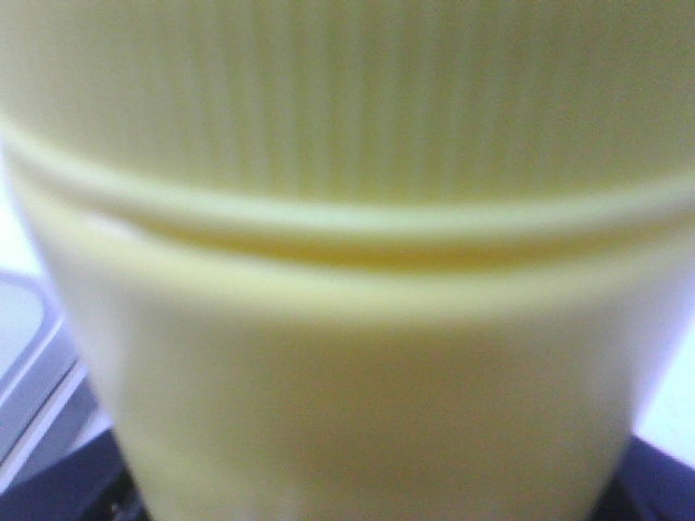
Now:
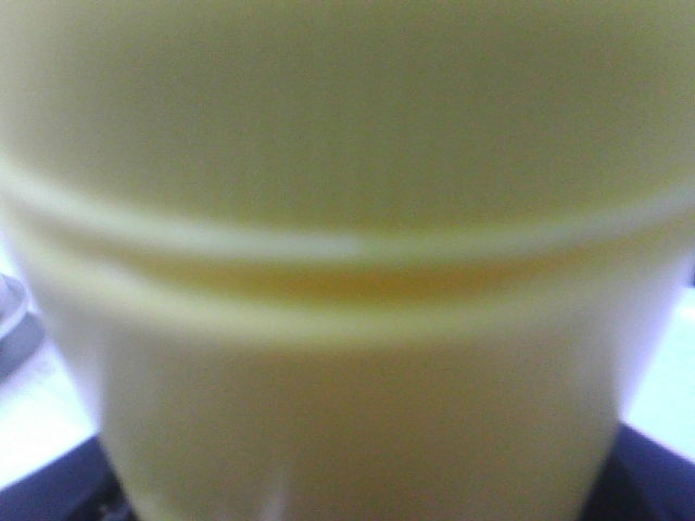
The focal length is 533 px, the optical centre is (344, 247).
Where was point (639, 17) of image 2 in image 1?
out of view
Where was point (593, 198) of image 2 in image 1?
[685, 149]
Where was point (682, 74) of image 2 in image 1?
out of view
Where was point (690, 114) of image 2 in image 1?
out of view
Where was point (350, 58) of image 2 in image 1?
[501, 36]
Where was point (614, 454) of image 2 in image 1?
on the gripper
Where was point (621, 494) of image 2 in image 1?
on the gripper
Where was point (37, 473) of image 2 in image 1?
on the gripper
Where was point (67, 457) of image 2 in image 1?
on the gripper
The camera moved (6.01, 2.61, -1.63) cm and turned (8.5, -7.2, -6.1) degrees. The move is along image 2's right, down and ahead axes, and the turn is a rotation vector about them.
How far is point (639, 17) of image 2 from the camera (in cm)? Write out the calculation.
Same point in image 1: out of view, so can't triangulate
Depth ≈ 20.8 cm
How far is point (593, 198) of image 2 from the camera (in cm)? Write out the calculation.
Same point in image 1: (685, 149)
Lens distortion: small
Corrected for the turn = (685, 149) rotated by (-8.5, 7.2, 6.1) degrees = (788, 267)
Parallax in x = 788 - 593 = 195 px
Pixels from centre = 788 - 344 = 444 px
Depth = (focal length * move right - pixels from centre * move ahead) / parallax = (533 * 6.01 - 444 * (-1.63)) / 195 = (3203.33 - (-723.72)) / 195 = 3927.05 / 195 = 20.1 cm
